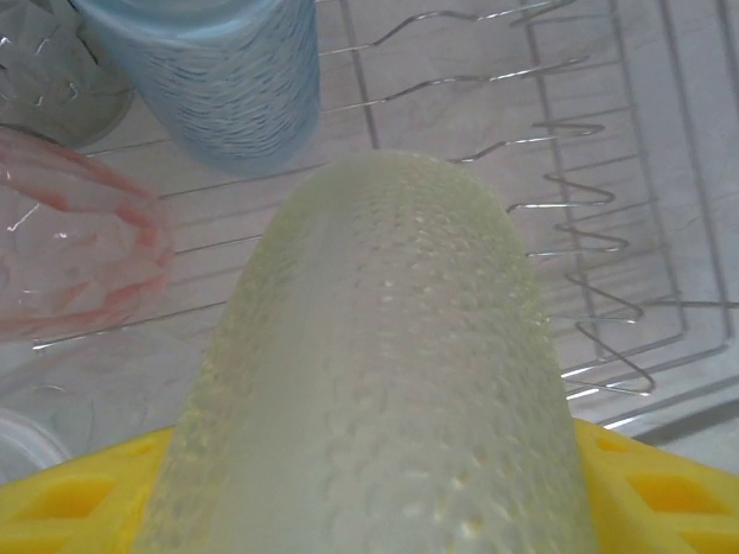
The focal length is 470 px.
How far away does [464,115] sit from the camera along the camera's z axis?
293mm

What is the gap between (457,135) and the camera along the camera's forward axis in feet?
0.96

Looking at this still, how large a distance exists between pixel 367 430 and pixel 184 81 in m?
0.12

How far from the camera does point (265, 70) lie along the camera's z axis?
0.14m

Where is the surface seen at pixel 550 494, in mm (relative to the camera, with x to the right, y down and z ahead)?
(25, 30, 63)

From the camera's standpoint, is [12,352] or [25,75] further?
[12,352]

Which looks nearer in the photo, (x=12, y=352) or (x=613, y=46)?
(x=12, y=352)

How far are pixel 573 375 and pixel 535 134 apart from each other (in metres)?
0.16

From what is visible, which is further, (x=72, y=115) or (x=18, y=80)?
(x=72, y=115)

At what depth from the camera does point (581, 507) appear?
0.204 feet

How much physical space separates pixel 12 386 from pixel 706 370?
43.6 centimetres

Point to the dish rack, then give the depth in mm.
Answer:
[561,207], 304 mm

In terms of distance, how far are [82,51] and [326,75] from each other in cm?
13.2

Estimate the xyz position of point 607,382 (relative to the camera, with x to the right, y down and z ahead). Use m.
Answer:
(0.159, 0.071, 0.311)

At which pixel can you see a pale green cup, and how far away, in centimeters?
[383, 383], 5.8 centimeters

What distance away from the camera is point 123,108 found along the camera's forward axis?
0.25m

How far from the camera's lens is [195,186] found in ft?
0.87

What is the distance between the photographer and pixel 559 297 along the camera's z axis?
0.999 feet

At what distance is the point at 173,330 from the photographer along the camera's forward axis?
0.860 feet
